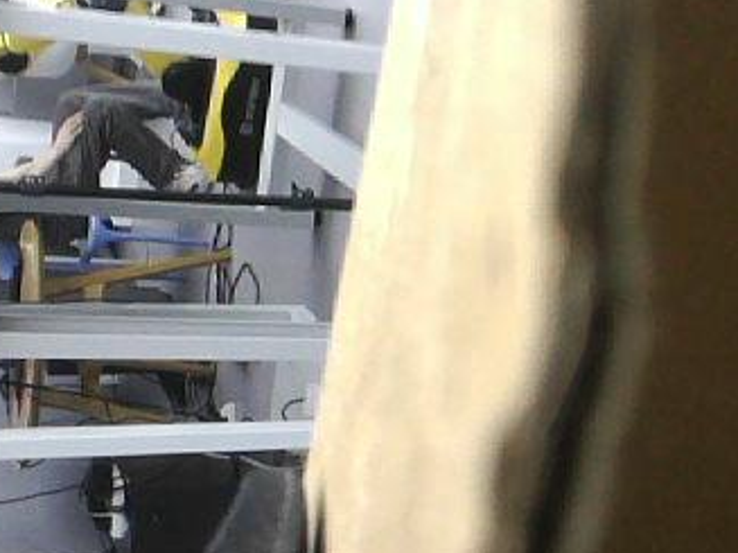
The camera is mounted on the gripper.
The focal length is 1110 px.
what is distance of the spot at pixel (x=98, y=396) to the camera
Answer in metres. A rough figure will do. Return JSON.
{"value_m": 3.6}
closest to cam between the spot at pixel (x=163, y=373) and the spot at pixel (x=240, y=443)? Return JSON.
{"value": "spot at pixel (x=240, y=443)"}
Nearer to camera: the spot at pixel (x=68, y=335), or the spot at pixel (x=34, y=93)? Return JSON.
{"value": "spot at pixel (x=68, y=335)"}
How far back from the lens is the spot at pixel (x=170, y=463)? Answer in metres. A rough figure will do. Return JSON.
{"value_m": 2.4}
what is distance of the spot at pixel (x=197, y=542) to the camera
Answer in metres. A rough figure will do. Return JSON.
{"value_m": 2.4}
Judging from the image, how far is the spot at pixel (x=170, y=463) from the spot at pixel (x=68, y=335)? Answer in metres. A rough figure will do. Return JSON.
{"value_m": 0.4}
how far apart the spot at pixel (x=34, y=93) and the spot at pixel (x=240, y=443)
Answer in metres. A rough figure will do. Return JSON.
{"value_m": 2.7}
